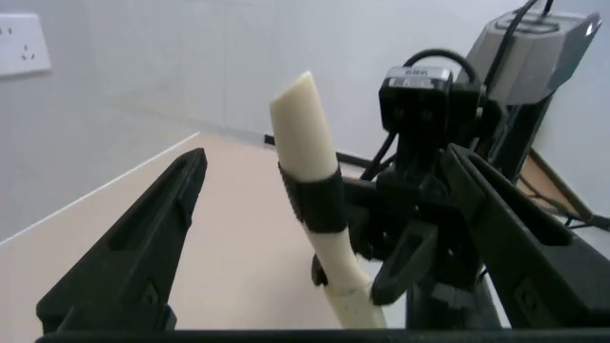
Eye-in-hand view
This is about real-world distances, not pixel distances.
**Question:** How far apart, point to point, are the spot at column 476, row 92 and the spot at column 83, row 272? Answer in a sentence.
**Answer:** In the real scene, the spot at column 476, row 92 and the spot at column 83, row 272 are separated by 24.3 centimetres, point to point.

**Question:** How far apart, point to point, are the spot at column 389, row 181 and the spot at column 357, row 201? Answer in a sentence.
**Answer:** In the real scene, the spot at column 389, row 181 and the spot at column 357, row 201 are separated by 2.8 centimetres, point to point.

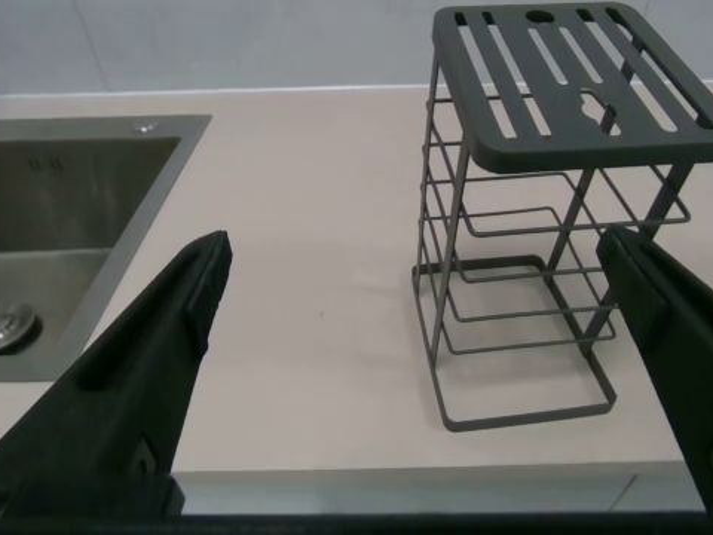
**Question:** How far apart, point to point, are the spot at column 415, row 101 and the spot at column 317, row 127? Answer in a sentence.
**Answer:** In the real scene, the spot at column 415, row 101 and the spot at column 317, row 127 are separated by 15.2 centimetres, point to point.

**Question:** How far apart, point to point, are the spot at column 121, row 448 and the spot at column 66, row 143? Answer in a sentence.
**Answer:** In the real scene, the spot at column 121, row 448 and the spot at column 66, row 143 are separated by 67.9 centimetres, point to point.

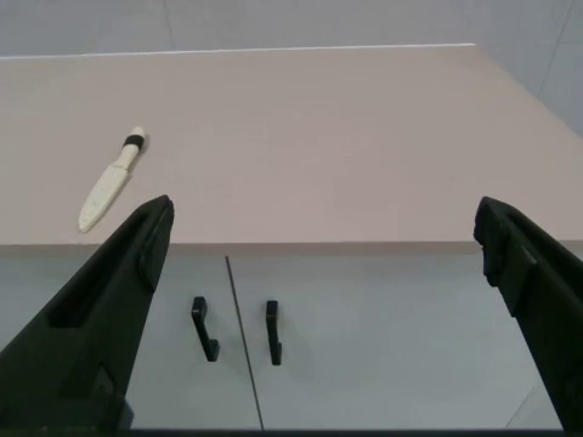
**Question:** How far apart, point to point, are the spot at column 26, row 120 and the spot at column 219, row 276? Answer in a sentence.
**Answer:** In the real scene, the spot at column 26, row 120 and the spot at column 219, row 276 are separated by 42.9 centimetres, point to point.

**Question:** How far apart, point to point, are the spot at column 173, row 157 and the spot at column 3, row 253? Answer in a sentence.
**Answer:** In the real scene, the spot at column 173, row 157 and the spot at column 3, row 253 are separated by 20.3 centimetres, point to point.

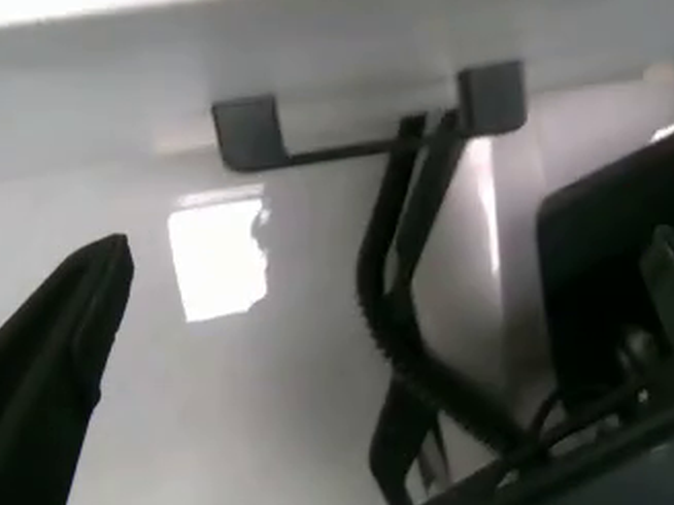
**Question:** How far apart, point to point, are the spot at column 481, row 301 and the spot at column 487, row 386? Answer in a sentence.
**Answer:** In the real scene, the spot at column 481, row 301 and the spot at column 487, row 386 are separated by 6.1 centimetres, point to point.

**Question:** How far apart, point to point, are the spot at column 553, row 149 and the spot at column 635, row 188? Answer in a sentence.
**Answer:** In the real scene, the spot at column 553, row 149 and the spot at column 635, row 188 are separated by 5.6 centimetres, point to point.

